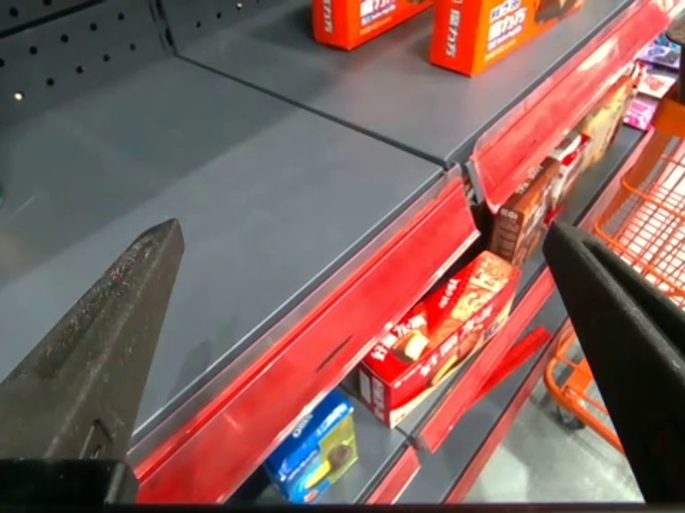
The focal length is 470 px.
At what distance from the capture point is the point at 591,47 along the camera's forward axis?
342mm

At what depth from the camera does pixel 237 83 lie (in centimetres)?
33.1

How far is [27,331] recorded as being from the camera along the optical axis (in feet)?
0.645

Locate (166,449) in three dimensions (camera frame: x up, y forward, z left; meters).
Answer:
(-0.070, 0.166, 0.063)

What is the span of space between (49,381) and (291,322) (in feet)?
0.405

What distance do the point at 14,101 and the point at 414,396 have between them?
0.479 m

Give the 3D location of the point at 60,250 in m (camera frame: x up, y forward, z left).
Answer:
(0.003, 0.228, 0.140)

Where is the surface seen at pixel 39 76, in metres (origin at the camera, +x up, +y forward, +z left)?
(0.122, 0.310, 0.205)

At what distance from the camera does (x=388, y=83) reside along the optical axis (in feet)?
1.046

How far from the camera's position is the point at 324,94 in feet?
1.028

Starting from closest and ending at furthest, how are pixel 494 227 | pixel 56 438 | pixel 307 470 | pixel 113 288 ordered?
1. pixel 56 438
2. pixel 113 288
3. pixel 307 470
4. pixel 494 227

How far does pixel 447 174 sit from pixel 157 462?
185 mm

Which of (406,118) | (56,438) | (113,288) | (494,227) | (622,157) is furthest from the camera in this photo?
(622,157)

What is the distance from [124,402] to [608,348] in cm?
9.8

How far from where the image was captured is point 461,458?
71.6 cm

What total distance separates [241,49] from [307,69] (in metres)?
0.069

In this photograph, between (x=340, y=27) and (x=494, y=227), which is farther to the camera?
(x=494, y=227)

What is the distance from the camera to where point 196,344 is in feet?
0.615

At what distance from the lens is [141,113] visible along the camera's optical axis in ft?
1.019

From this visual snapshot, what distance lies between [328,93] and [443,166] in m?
0.105

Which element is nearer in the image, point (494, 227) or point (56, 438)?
point (56, 438)

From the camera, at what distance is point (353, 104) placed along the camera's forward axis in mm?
303

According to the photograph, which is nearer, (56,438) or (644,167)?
(56,438)
